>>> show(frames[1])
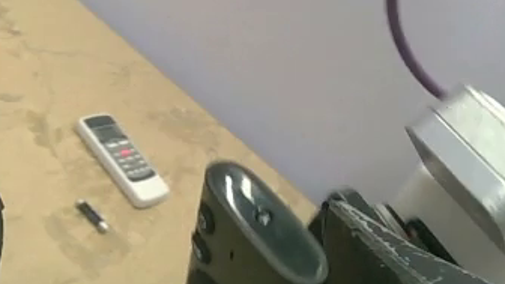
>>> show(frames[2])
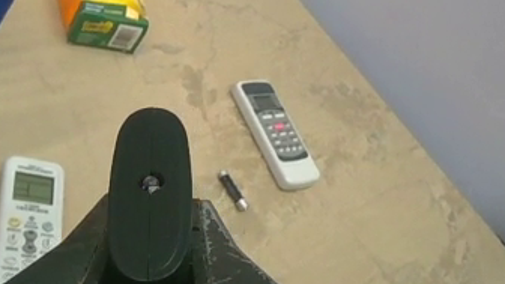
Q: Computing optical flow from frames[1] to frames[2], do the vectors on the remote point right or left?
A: right
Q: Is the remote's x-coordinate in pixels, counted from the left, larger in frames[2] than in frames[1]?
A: yes
